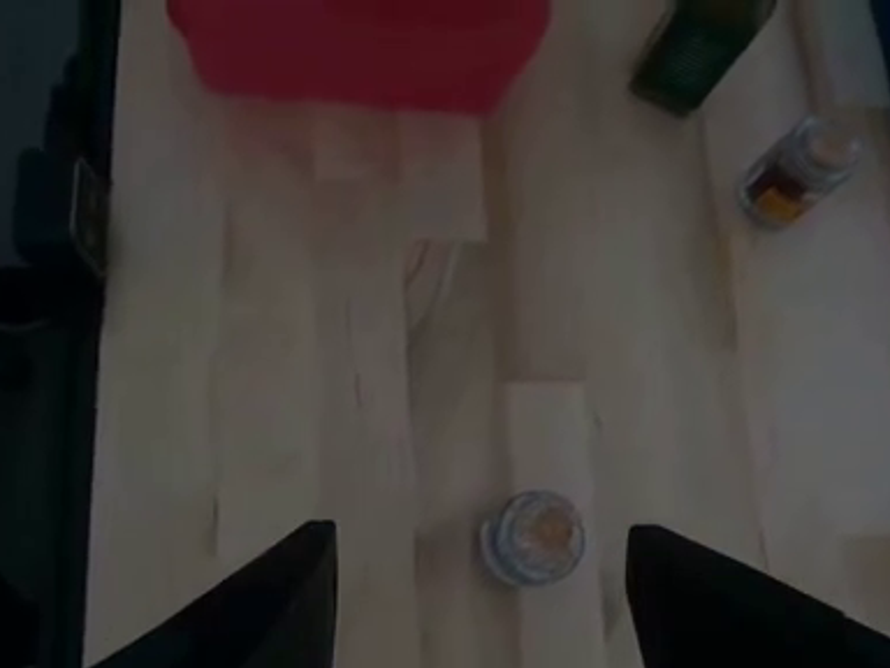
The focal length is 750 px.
[request] If the picture loses rows of pixels from its top, does the green-lidded jar located at column 705, row 35 outlast the small jar located at column 810, row 163?
[reply] no
[request] If you had to nudge the green-lidded jar located at column 705, row 35 into the gripper's reach, which direction, right or left, in the camera frame would you nudge it?
[reply] left
